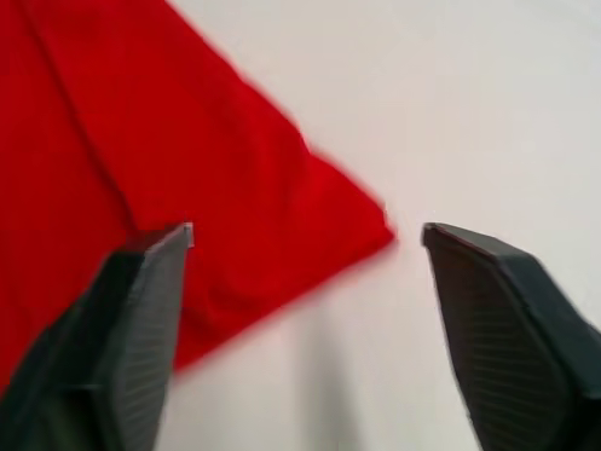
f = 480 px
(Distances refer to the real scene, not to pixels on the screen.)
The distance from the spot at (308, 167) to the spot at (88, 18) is 17.0 cm.
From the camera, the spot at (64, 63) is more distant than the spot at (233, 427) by 10.1 cm.
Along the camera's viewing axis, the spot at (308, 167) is 18.2 cm out.
